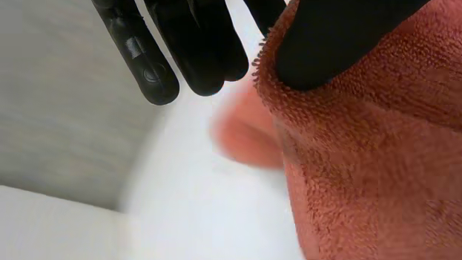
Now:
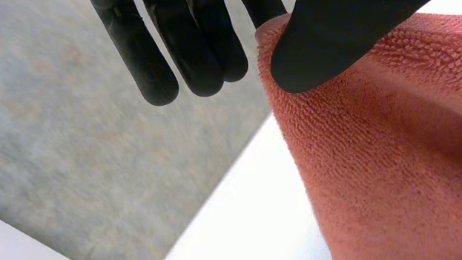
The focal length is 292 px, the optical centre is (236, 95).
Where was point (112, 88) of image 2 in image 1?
[21, 7]
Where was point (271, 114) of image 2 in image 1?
hidden
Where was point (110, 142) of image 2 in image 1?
[39, 68]
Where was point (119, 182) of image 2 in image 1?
[63, 109]
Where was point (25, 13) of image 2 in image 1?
out of view
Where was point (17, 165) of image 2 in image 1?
out of view
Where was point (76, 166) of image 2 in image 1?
[7, 100]
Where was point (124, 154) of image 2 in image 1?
[60, 79]
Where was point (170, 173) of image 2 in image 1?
[117, 91]
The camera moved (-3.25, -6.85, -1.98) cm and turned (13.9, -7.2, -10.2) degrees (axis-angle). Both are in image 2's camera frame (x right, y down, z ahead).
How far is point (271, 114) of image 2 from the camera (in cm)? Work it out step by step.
In image 1: hidden, so can't triangulate
Depth ≈ 69.3 cm
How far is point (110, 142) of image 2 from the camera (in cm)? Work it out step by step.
In image 1: (39, 68)
Lens distortion: small
Corrected for the turn = (39, 68) rotated by (-13.9, 7.2, 10.2) degrees = (90, 109)
Parallax in y = 109 - 142 = -33 px
Pixels from centre = 109 - 95 = 14 px
Depth = (focal length × move down - pixels from centre × move ahead) / parallax = (292 × (-6.85) - 14 × (-1.98)) / (-33) = (-2000.2 - (-27.72)) / (-33) = -1972.48 / (-33) = 59.8 cm
